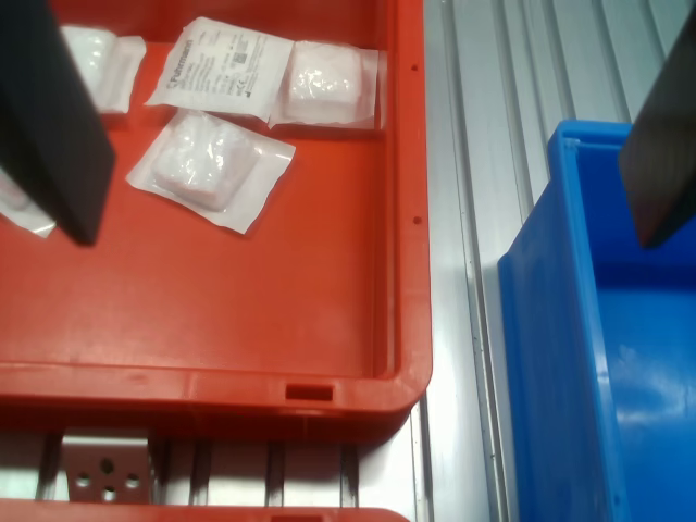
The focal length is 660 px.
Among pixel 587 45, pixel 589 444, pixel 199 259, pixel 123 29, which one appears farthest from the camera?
pixel 587 45

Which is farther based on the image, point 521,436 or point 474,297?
point 474,297

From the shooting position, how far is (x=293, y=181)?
43.7cm

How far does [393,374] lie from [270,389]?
0.186 ft

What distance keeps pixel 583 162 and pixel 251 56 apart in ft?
0.745

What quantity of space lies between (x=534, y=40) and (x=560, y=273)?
0.264 m

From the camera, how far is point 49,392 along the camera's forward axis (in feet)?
0.939

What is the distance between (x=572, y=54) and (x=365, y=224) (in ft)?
0.720

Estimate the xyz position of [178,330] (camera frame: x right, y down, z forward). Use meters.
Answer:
(-0.099, 0.044, 0.387)

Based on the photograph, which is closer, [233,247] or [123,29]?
[233,247]

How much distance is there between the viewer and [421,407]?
1.239 ft

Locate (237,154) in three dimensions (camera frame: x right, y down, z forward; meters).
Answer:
(-0.069, -0.062, 0.415)

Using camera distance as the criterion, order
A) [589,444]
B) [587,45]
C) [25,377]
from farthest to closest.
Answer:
[587,45]
[25,377]
[589,444]

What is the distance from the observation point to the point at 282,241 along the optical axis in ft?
1.367

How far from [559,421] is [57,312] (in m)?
0.280

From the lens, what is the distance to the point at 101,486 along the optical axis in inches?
12.70

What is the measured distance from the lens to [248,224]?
1.362ft

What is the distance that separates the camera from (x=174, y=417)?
0.311m

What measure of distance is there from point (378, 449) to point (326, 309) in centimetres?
8.7

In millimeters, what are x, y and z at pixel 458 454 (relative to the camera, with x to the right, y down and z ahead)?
(61, 110, 367)

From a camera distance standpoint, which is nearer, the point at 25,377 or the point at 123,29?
the point at 25,377

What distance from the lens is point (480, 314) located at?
1.329 ft

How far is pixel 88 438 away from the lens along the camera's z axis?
12.31 inches
